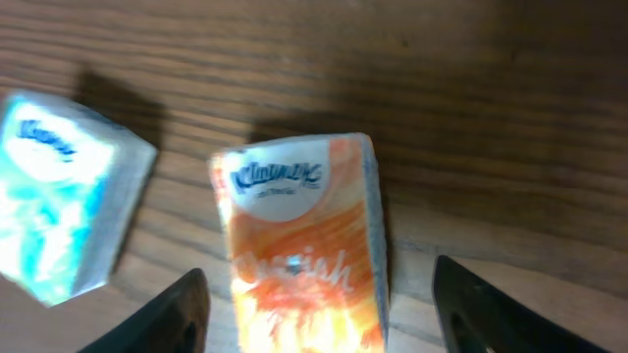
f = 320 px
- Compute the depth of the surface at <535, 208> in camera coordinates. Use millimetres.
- 113 millimetres
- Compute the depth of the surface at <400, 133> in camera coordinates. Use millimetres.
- 120 millimetres
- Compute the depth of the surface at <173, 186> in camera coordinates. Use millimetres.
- 143 millimetres
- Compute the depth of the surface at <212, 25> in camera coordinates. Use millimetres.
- 132 millimetres
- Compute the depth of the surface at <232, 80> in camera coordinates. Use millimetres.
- 133 millimetres
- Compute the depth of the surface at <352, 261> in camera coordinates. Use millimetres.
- 98 millimetres
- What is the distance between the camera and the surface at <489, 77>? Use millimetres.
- 112 millimetres
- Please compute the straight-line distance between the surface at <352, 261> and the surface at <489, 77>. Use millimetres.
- 80 millimetres
